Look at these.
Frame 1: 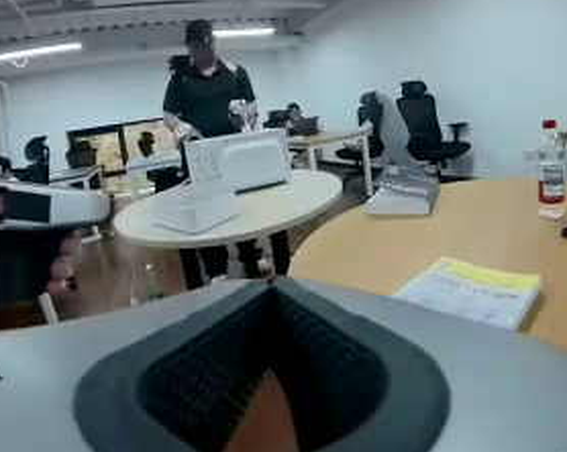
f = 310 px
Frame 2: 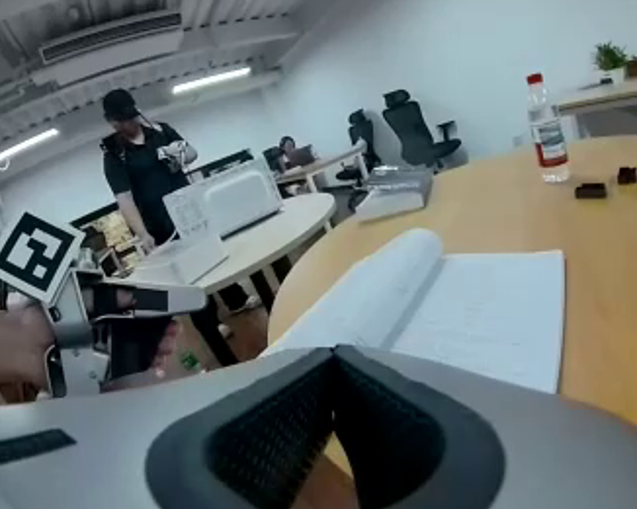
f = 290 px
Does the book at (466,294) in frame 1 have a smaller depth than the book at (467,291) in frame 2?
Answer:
no
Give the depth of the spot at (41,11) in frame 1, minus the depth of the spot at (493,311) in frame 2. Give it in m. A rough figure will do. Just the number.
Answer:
1.9
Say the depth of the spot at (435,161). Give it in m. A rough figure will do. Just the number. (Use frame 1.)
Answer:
3.0
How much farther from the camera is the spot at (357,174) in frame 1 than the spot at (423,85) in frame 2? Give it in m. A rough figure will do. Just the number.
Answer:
1.3
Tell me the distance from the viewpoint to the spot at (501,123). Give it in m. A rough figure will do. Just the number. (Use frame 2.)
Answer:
2.4
